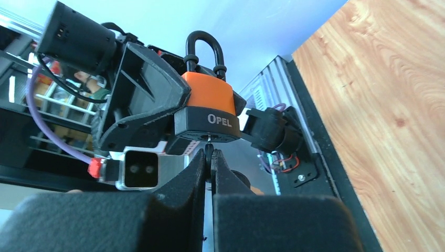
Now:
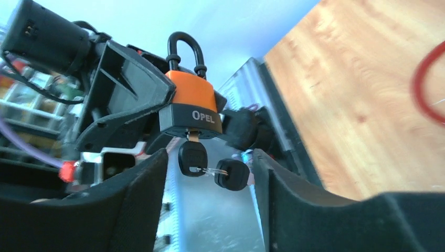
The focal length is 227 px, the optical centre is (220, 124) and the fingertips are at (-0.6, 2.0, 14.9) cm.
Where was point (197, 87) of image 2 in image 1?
[214, 89]
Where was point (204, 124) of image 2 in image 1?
[220, 128]
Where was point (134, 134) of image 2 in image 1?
[156, 134]
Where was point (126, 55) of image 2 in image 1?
[144, 57]
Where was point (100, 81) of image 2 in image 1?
[121, 82]
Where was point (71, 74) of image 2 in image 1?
[99, 74]
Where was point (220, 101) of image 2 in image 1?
[239, 102]
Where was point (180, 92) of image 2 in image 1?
[195, 94]
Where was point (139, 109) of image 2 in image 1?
[155, 111]
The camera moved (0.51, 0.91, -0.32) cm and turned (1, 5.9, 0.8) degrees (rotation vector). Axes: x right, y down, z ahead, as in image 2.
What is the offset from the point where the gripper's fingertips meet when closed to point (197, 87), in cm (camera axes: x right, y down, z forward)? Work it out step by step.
In image 1: (214, 89)
Lens distortion: small
Corrected for the turn = (214, 89) rotated by (-1, -5.9, -0.8) degrees = (190, 93)
Shift in x = 190 - 197 = -7 px, too small to triangulate
Depth ≈ 15.7 cm
Right of the camera = (x - centre x) · depth / focal length = (197 - 220) · 15.7 / 227 = -1.6 cm
Down from the camera = (y - centre y) · depth / focal length = (87 - 124) · 15.7 / 227 = -2.6 cm
Offset = (right, down, depth) - fingertips = (-1.6, -2.6, 15.7) - (-0.6, 2.0, 14.9) = (-1.0, -4.6, 0.8) cm
Between the fingers? no
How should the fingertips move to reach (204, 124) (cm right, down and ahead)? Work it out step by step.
In image 1: (220, 128)
Lens distortion: small
Corrected for the turn = (220, 128) rotated by (-1, -5.9, -0.8) degrees = (197, 132)
Shift in y = 132 - 124 = 8 px, too small to triangulate
Depth ≈ 14.9 cm
Right of the camera = (x - centre x) · depth / focal length = (204 - 220) · 14.9 / 227 = -1.1 cm
Down from the camera = (y - centre y) · depth / focal length = (124 - 124) · 14.9 / 227 = 0.0 cm
Offset = (right, down, depth) - fingertips = (-1.1, 0.0, 14.9) - (-0.6, 2.0, 14.9) = (-0.5, -2.0, 0.0) cm
Between the fingers? maybe
